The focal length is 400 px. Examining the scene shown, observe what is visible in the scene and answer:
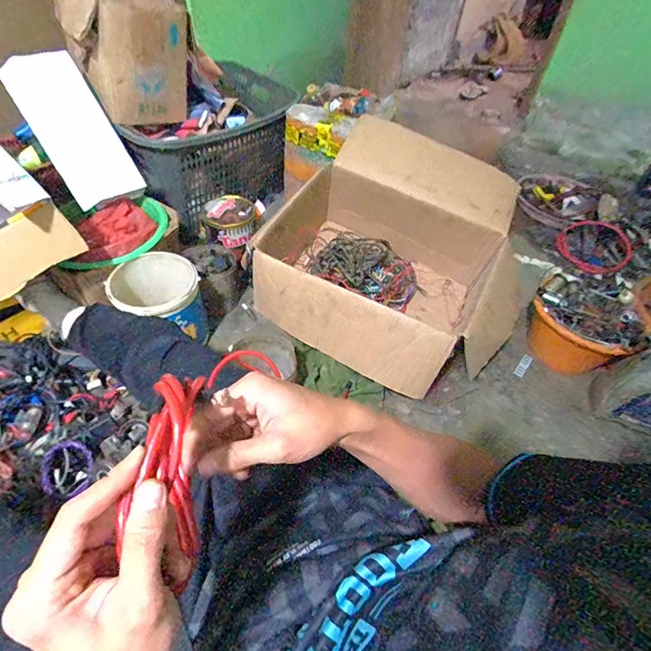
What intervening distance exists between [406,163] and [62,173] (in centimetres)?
81.2

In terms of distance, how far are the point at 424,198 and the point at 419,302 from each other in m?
0.27

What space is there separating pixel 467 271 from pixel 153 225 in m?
0.80

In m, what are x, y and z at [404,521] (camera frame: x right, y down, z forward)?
(0.087, 0.215, 0.438)

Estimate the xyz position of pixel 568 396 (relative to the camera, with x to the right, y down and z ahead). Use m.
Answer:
(0.554, 0.161, 0.911)

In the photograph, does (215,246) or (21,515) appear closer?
(21,515)

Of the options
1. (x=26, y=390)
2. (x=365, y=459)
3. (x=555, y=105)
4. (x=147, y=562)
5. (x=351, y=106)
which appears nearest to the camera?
(x=147, y=562)

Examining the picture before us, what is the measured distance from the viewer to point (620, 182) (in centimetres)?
149.5

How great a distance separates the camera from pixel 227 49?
136.4 cm

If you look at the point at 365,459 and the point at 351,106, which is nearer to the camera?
the point at 365,459

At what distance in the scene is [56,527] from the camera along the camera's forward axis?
0.638ft

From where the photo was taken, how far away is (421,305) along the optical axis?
3.540 feet

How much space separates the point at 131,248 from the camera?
0.90 m

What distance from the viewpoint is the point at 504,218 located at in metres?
0.96

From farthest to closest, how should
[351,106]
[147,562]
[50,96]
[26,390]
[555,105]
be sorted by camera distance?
[555,105] → [351,106] → [50,96] → [26,390] → [147,562]

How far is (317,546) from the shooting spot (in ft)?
1.27

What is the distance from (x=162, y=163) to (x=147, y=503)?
1032mm

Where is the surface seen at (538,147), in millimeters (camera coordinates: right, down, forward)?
(853, -714, 1599)

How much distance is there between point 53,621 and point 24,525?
1.967ft

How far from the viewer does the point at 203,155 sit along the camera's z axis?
3.604 ft

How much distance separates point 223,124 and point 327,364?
32.14 inches

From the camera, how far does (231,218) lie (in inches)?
43.69

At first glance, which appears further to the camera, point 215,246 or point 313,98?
point 313,98
